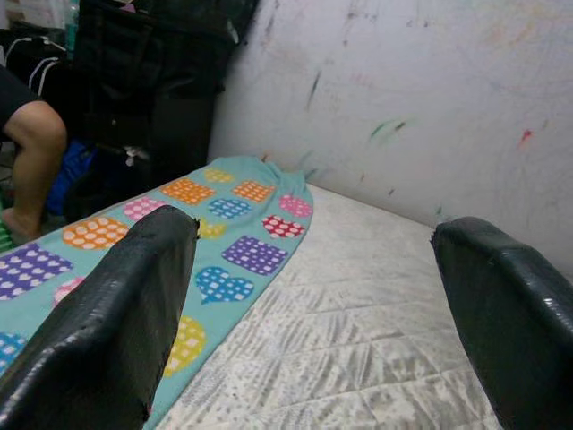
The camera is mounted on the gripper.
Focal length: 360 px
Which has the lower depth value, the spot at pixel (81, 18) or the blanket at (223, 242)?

The blanket at (223, 242) is nearer.

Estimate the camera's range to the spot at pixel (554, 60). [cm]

The depth is 107.1 centimeters.

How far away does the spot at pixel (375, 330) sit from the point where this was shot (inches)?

29.5 inches from the camera.

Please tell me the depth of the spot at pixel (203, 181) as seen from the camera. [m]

1.188 meters, roughly.

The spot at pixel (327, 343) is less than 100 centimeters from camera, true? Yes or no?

yes

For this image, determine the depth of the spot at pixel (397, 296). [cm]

Its depth is about 87.7 centimeters.

